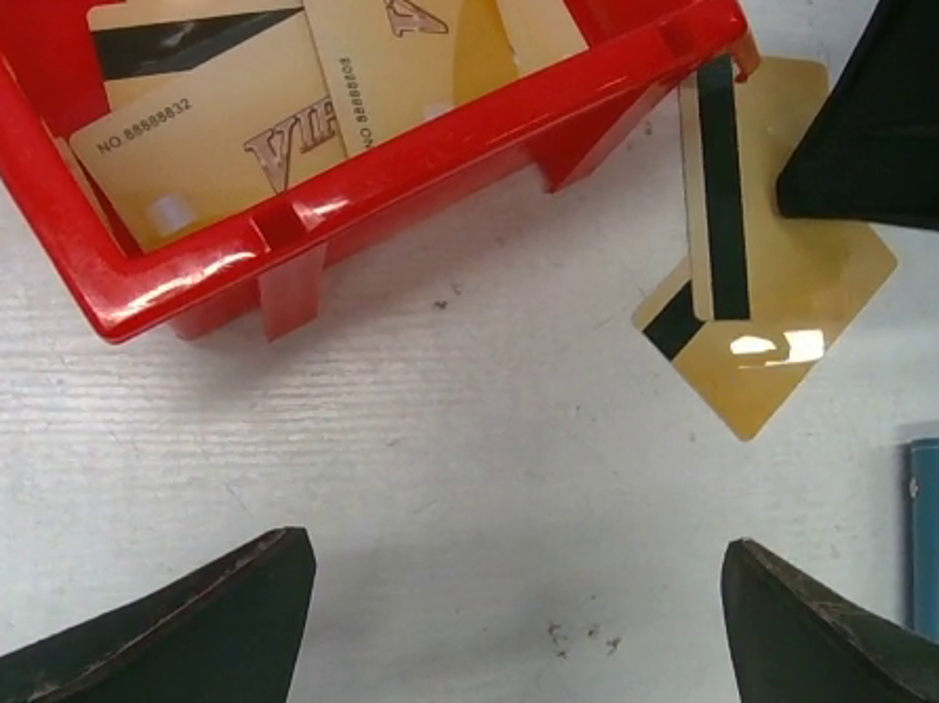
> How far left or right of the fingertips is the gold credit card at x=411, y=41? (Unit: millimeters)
32 mm to the left.
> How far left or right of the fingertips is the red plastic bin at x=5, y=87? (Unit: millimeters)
82 mm to the left.
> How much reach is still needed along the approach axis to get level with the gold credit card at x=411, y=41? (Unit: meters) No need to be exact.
Approx. 0.14 m.
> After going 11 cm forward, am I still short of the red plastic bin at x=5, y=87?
No.
